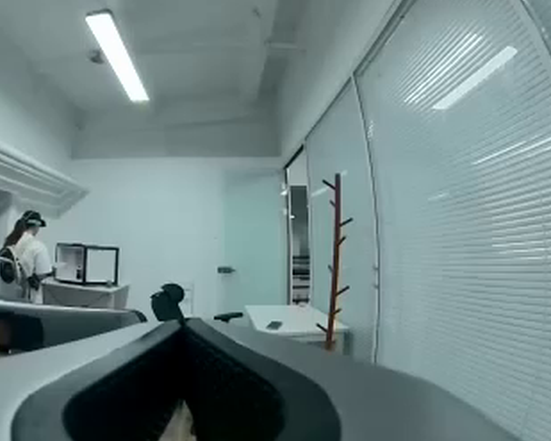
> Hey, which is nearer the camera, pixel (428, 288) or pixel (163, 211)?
Pixel (428, 288).
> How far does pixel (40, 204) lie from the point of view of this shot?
About 2.59 m.
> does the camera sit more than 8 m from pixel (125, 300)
No.
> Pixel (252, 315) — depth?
About 2.15 m.
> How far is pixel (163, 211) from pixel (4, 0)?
About 3.00 m.
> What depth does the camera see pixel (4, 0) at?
About 1.10 m.
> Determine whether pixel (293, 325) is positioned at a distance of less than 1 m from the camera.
No.
